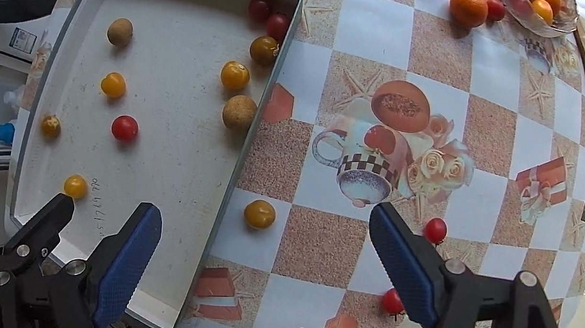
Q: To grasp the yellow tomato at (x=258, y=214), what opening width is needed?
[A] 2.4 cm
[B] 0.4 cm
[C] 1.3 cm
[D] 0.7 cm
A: [A] 2.4 cm
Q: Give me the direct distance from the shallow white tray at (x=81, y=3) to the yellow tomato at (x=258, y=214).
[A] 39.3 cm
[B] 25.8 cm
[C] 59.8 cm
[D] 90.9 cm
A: [B] 25.8 cm
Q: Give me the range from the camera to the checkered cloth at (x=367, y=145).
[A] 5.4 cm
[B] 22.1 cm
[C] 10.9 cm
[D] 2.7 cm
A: [B] 22.1 cm
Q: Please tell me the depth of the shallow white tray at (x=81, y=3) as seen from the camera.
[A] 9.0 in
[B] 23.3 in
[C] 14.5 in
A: [A] 9.0 in
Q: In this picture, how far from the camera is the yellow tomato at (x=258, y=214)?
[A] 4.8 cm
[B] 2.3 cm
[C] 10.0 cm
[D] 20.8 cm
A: [D] 20.8 cm
